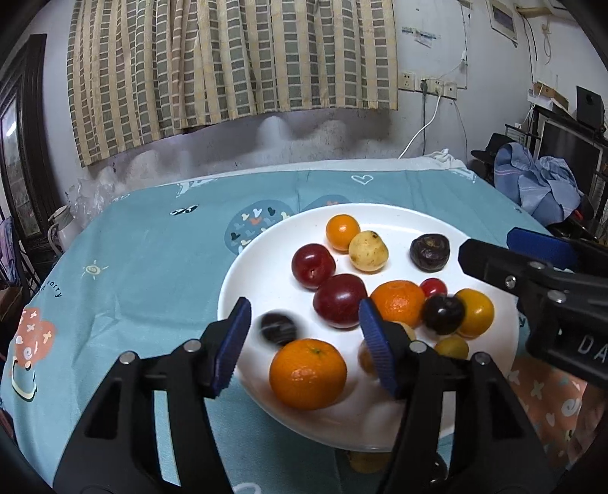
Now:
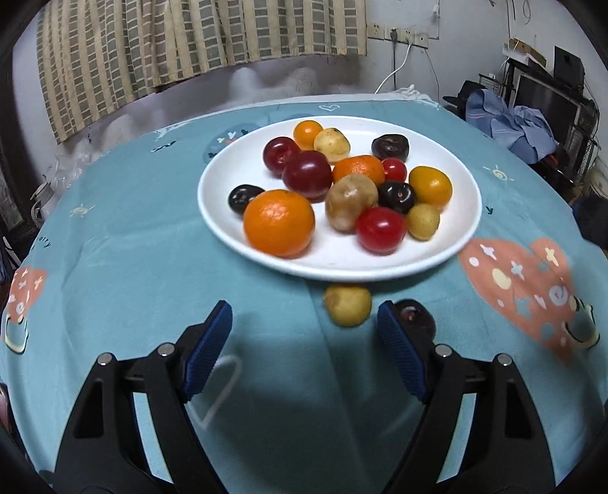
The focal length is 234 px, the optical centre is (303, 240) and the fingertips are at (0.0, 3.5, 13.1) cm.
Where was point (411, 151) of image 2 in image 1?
[451, 256]
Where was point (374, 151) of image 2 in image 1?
[413, 256]
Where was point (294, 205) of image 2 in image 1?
[326, 366]
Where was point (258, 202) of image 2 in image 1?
[286, 359]
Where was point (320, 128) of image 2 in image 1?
[356, 227]
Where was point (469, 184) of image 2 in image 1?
[510, 310]
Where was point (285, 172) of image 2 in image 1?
[316, 296]
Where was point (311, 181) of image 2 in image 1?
[345, 316]
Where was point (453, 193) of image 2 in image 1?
[494, 319]
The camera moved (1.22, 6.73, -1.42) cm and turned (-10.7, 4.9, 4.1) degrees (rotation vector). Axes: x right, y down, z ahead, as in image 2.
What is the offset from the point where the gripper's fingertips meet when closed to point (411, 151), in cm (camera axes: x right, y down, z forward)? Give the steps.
Match in image 1: (451, 256)
Lens distortion: too large to triangulate
Depth by eye ~ 24.4 cm
Right of the camera ~ 12.9 cm
Down from the camera ~ -10.7 cm
From the fingertips = (right, down, depth) - fingertips = (12.9, -10.7, 24.4) - (0.0, 3.5, 13.1) = (12.9, -14.2, 11.3) cm
Between the fingers? no
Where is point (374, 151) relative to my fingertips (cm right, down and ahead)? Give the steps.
Match in image 1: (413, 256)
Lens distortion: too large to triangulate
Depth by eye ~ 24.5 cm
Right of the camera ~ 8.0 cm
Down from the camera ~ -10.2 cm
From the fingertips = (right, down, depth) - fingertips = (8.0, -10.2, 24.5) - (0.0, 3.5, 13.1) = (8.0, -13.7, 11.4) cm
Between the fingers? no
